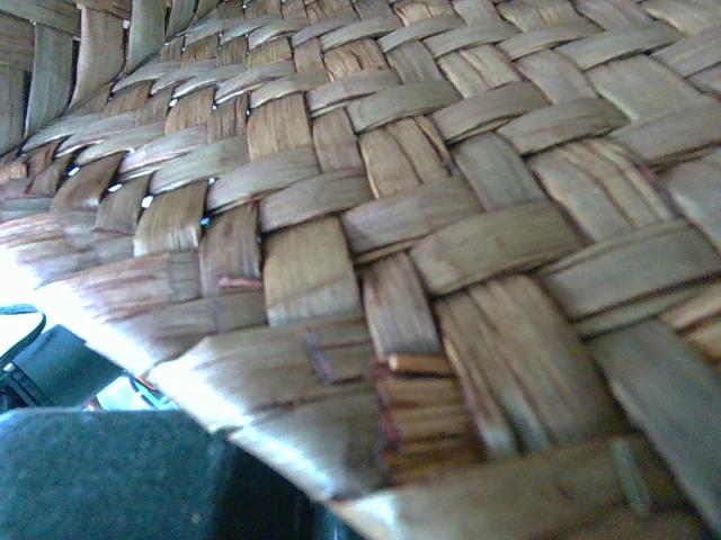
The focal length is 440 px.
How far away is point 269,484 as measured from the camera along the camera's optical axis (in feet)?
0.107

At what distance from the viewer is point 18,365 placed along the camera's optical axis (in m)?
0.303

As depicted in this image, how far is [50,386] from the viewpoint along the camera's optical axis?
30.8 centimetres

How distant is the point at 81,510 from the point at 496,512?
0.091 ft

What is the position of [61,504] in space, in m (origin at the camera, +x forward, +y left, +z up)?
(0.029, 0.020, -0.016)

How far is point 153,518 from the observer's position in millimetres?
29

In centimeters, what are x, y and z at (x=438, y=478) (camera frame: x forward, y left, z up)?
(3.0, -0.5, -1.4)

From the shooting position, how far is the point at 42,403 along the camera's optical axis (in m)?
0.305

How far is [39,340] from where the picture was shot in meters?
0.315

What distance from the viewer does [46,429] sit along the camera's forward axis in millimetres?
33

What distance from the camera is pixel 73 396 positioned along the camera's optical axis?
1.049 feet

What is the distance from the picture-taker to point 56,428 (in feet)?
0.108

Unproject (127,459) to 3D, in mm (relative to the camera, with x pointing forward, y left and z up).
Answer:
(31, 17, -13)

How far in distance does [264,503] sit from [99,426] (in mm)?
14
